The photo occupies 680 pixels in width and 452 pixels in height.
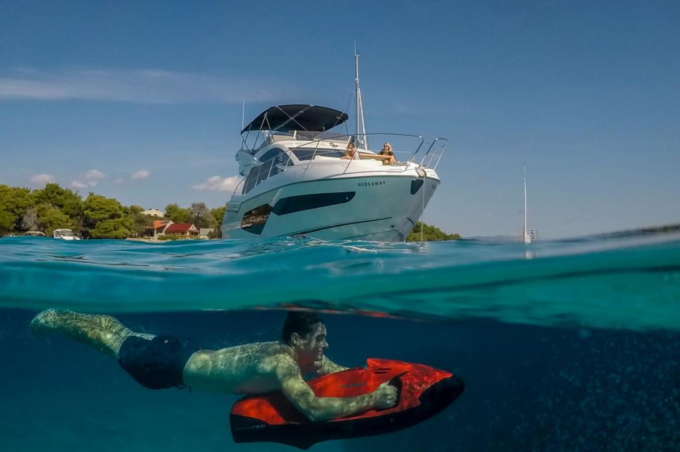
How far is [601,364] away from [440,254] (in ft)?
12.6

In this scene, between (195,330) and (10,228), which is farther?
(10,228)

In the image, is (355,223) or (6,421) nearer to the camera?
(6,421)

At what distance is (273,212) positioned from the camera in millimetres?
19828

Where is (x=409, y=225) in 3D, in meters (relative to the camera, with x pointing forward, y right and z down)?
(19.39, 2.75, -0.01)

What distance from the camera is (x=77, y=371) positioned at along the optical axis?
9195 mm

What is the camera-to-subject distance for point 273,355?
5703 millimetres

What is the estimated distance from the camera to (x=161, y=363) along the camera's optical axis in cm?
636

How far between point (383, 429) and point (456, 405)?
197 centimetres

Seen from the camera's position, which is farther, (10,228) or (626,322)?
(10,228)

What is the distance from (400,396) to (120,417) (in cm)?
566

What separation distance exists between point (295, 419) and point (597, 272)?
4271 mm

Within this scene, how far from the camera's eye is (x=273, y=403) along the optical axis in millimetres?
5328

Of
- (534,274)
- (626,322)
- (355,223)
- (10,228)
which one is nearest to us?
(534,274)

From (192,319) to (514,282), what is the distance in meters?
5.62

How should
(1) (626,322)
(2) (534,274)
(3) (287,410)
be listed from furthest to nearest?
(1) (626,322) → (2) (534,274) → (3) (287,410)

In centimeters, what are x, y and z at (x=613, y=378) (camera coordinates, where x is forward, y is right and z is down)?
(845, 474, 264)

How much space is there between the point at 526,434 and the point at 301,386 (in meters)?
4.09

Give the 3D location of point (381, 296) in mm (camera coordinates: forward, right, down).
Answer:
(7609, 646, 1101)

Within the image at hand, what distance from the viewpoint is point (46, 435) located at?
8.38m

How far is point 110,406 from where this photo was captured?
8.58 m

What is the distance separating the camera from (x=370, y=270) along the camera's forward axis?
709 centimetres

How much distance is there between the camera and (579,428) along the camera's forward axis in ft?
24.7
